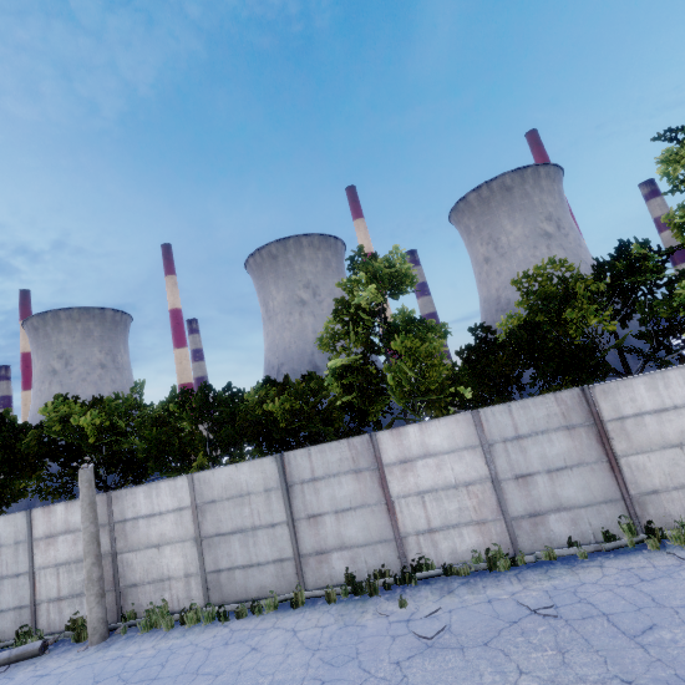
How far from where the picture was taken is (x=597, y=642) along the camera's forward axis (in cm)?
685

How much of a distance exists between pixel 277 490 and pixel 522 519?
6672 millimetres

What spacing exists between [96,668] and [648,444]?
14.5m

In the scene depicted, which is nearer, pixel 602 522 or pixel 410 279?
pixel 602 522

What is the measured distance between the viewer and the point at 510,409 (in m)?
11.1

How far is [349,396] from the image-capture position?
585 inches

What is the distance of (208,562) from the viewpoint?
11.8 metres

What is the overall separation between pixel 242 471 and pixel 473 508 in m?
6.64

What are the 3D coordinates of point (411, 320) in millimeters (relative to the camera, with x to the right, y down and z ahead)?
(2432, -782, 14298)

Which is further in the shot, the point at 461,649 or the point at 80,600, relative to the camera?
the point at 80,600

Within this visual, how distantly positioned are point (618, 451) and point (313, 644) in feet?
28.2

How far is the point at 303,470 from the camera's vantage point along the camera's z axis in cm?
1194

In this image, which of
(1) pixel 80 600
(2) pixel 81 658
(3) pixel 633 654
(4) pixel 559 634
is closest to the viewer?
(3) pixel 633 654

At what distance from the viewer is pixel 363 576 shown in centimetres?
1114

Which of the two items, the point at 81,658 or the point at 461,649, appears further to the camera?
the point at 81,658

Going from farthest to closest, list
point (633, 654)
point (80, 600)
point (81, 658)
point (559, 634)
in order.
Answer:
1. point (80, 600)
2. point (81, 658)
3. point (559, 634)
4. point (633, 654)

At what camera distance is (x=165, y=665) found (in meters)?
9.03

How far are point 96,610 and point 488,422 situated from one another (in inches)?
471

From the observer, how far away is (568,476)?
10697mm

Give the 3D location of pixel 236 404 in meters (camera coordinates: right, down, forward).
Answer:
(-4.82, 2.77, 17.87)

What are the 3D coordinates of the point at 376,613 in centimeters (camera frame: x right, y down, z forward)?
(75, 611, 931)

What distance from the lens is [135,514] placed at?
12.4m

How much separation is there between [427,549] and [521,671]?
14.7ft
